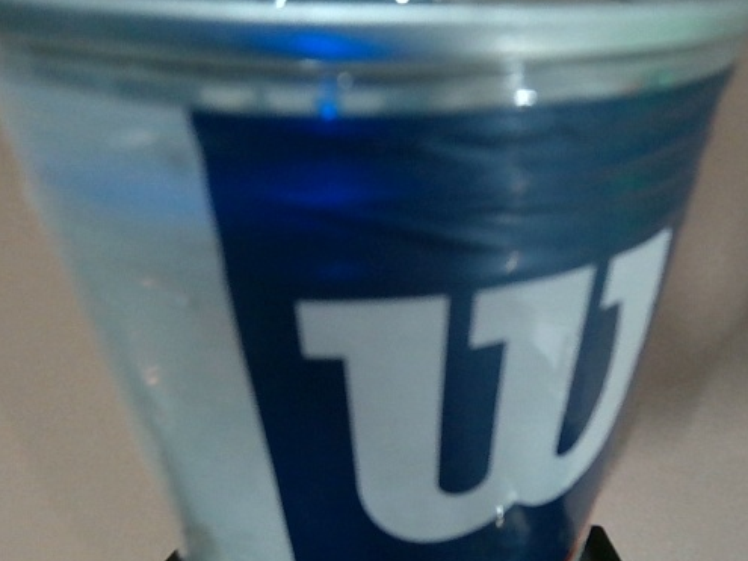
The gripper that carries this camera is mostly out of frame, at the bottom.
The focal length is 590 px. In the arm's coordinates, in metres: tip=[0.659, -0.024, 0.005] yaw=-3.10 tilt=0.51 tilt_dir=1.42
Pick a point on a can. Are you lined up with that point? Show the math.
Can: at (361, 209)
Where the gripper would land: (407, 523)
Gap right in the image ≈ -0.001 m
Gap up in the image ≈ 0.105 m
Image right, in the arm's axes = (cos(yaw), sin(yaw)) = (cos(-3.10), sin(-3.10)) = (-0.999, -0.042)
Image up, in the arm's axes = (-sin(yaw), cos(yaw)) = (0.042, -0.999)
Move = gap right × image right + gap up × image up = -0.001 × (-0.999, -0.042) + 0.105 × (0.042, -0.999) = (0.005, -0.105) m
Target = tip + move = (0.659, -0.024) + (0.005, -0.105) = (0.664, -0.129) m
Length of the move = √(0.005² + (-0.105)²) = 0.105 m
Lined up (within 0.02 m)? 0.105 ≥ 0.02, so no
